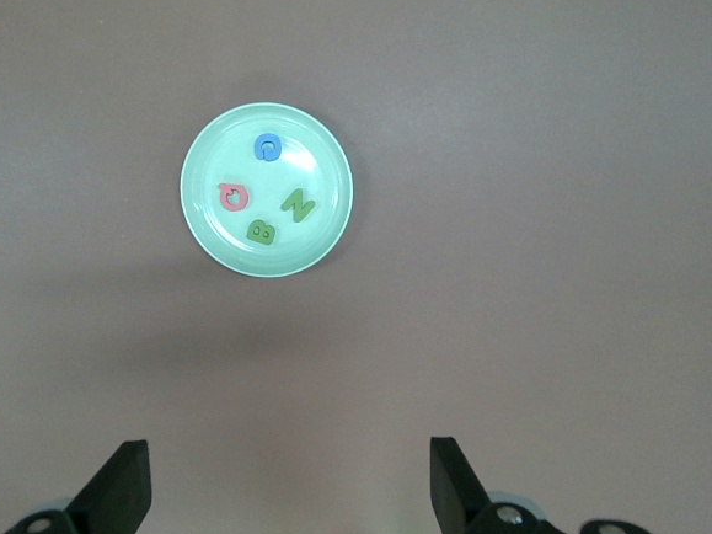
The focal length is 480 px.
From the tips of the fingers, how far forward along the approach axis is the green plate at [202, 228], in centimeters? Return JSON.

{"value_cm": 40.9}

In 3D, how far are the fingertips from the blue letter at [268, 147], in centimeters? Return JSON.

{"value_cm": 44.6}

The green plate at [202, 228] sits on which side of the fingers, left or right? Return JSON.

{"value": "left"}

